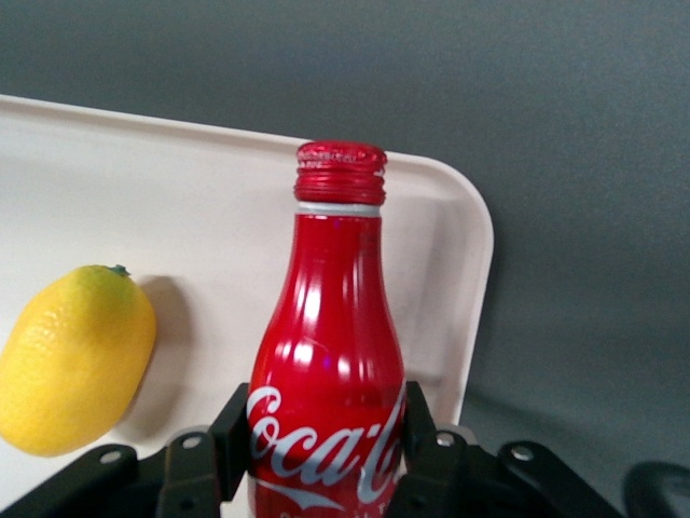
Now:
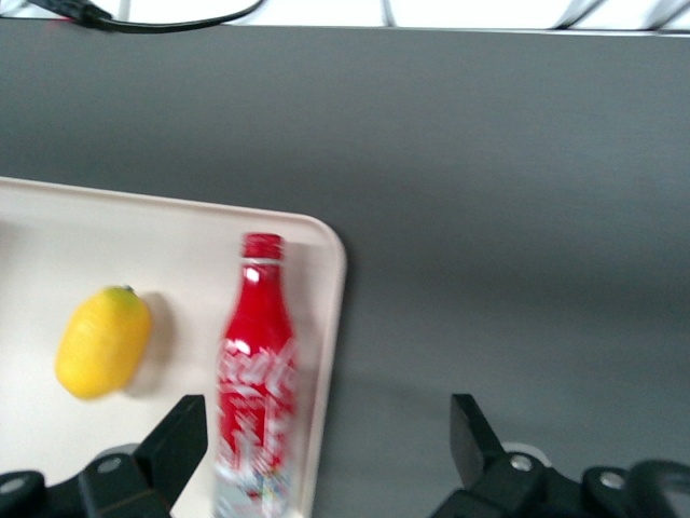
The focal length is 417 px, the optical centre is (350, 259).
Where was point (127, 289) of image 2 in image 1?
[118, 272]
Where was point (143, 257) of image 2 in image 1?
[147, 220]
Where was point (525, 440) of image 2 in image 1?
out of view
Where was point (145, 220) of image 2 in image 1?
[150, 161]
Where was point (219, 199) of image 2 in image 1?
[271, 127]
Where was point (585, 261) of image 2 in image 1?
out of view
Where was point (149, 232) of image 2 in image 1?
[157, 180]
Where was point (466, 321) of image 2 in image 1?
out of view
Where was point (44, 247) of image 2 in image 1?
out of view
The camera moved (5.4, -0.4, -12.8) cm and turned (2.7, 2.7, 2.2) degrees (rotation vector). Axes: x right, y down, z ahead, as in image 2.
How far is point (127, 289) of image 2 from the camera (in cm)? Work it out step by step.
Match in image 1: (118, 272)
Lens distortion: small
With the camera's turn undone = (118, 272) rotated by (-2.7, -2.7, -2.2) degrees = (92, 302)
Shift in x = 92 − 127 = -35 px
Pixels from centre = 92 − 350 = -258 px
Depth = (focal length × move right − pixels from centre × move ahead) ÷ shift = (417 × 5.4 − (-258) × (-12.8)) ÷ (-35) = (2251.8 − 3302.4) ÷ (-35) = -1050.6 ÷ (-35) = 30.0 cm
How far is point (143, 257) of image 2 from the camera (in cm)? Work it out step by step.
Match in image 1: (147, 220)
Lens distortion: small
With the camera's turn undone = (147, 220) rotated by (-2.7, -2.7, -2.2) degrees = (122, 247)
Shift in x = 122 − 143 = -21 px
Pixels from centre = 122 − 350 = -228 px
Depth = (focal length × move right − pixels from centre × move ahead) ÷ shift = (417 × 5.4 − (-228) × (-12.8)) ÷ (-21) = (2251.8 − 2918.4) ÷ (-21) = -666.6 ÷ (-21) = 31.7 cm
